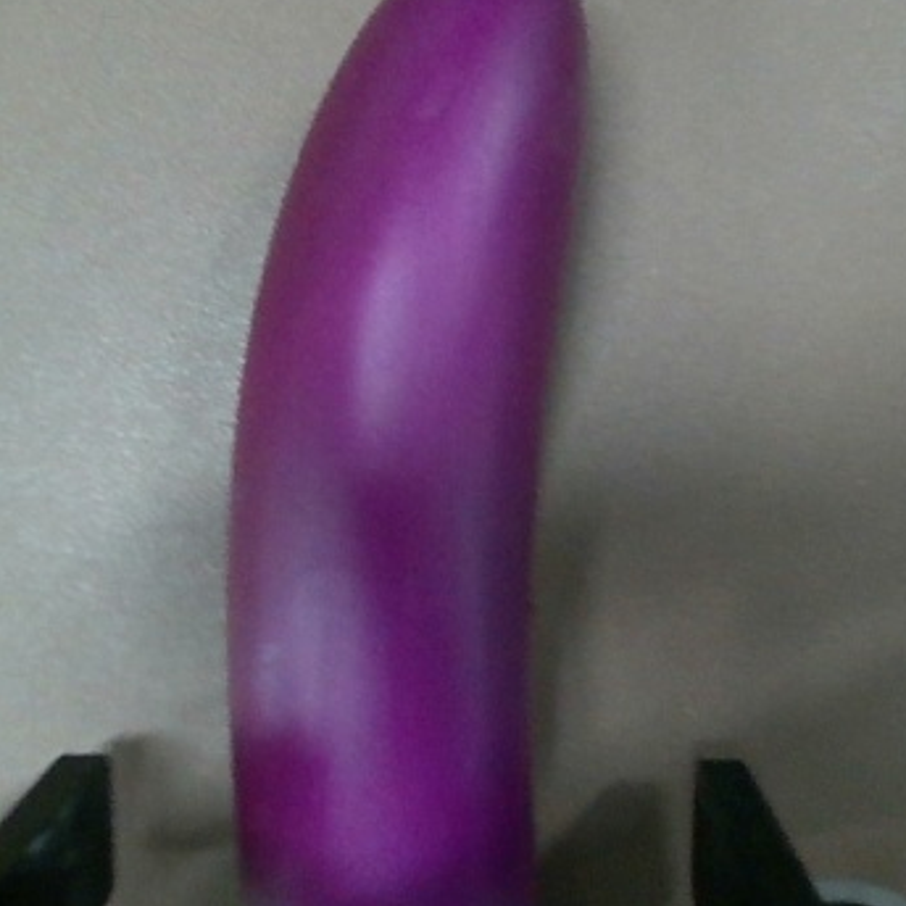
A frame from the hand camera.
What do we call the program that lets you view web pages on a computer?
A web browser
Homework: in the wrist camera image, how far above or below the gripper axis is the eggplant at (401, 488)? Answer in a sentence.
You need 5.4 cm up.
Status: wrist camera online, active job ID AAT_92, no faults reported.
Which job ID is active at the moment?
The active job ID is AAT_92.
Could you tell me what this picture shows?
A long, shiny purple eggplant lies on a plain greyish-beige surface, with two dark gripper fingers at the bottom edge.
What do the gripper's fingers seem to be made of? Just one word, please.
Plastic
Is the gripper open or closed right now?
It's open
